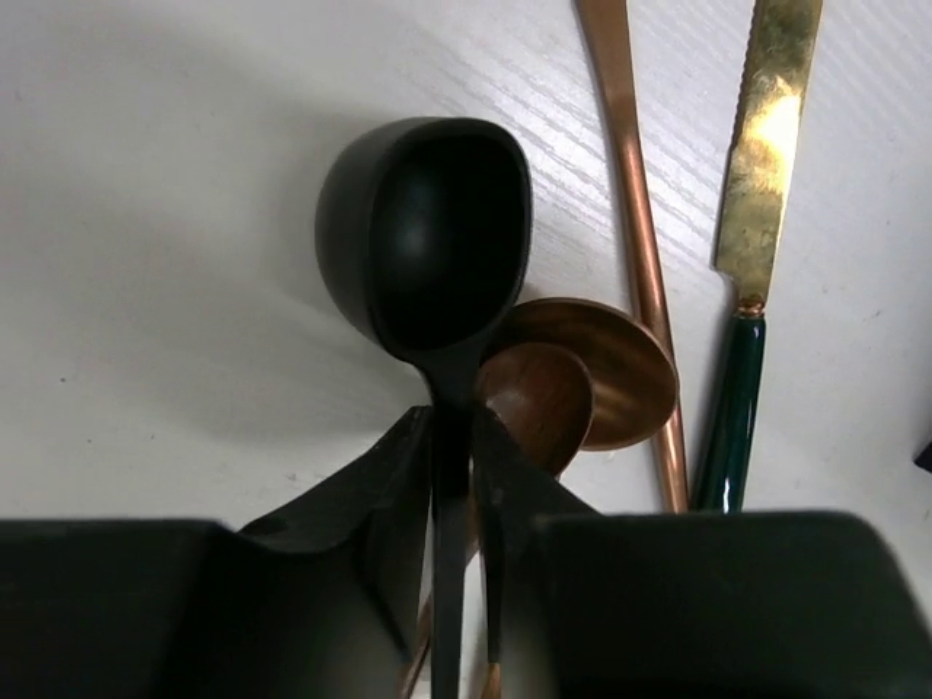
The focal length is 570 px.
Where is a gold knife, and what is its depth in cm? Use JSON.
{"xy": [759, 146], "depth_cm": 14.4}
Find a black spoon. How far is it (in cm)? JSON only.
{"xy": [424, 233], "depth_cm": 12.5}
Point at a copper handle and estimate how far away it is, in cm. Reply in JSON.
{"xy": [635, 220], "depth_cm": 14.2}
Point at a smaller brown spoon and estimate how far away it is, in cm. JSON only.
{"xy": [535, 402], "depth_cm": 15.0}
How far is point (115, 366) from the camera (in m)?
0.13
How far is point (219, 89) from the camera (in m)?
0.12
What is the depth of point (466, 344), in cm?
12.5
